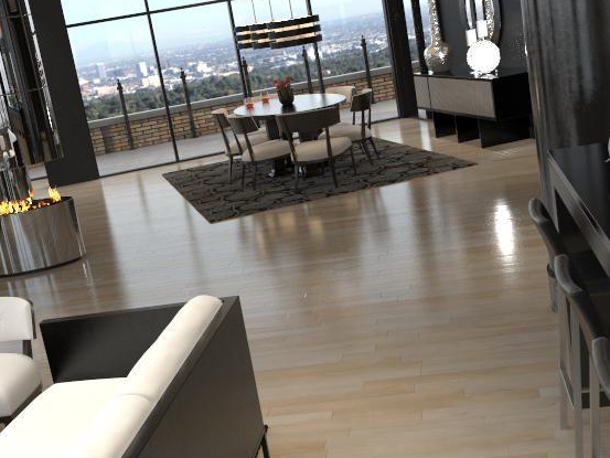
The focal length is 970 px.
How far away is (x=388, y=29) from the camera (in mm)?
13876

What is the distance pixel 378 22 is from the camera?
1388cm

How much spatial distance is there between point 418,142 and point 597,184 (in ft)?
28.1

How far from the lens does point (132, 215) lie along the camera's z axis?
1009 cm

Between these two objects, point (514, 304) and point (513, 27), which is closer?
point (514, 304)

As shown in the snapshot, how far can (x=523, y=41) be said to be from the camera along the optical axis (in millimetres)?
10387

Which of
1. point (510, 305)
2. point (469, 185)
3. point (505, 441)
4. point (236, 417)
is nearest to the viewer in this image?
point (236, 417)

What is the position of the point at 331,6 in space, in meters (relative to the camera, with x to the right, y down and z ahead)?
(0.37, -3.11, 13.68)

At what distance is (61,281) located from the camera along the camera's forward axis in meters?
7.75

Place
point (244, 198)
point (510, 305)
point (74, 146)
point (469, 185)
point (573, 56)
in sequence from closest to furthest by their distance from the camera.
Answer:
point (573, 56)
point (510, 305)
point (469, 185)
point (244, 198)
point (74, 146)

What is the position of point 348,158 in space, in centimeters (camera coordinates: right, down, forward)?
(50, -81, 1129)

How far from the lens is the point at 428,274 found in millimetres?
6252

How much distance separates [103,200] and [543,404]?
8.11m

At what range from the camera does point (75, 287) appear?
7.49m

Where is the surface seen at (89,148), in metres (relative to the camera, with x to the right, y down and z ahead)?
(-2.88, -1.08, 13.11)

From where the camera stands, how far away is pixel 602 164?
3433 millimetres

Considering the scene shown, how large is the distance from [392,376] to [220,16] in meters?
9.51

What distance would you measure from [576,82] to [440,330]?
1463 mm

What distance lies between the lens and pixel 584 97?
4.72m

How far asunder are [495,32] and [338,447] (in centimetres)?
781

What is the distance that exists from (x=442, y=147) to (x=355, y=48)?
3.37 meters

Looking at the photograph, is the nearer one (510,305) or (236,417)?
(236,417)

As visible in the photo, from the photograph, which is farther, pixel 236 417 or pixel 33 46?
pixel 33 46
